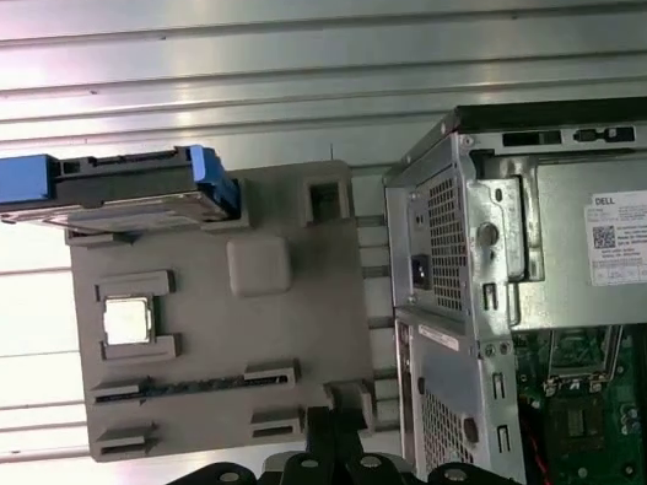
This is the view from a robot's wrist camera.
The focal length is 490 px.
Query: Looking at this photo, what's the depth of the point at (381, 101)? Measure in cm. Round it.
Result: 39
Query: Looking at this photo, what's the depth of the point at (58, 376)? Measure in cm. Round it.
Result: 36
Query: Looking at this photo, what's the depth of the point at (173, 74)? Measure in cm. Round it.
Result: 38
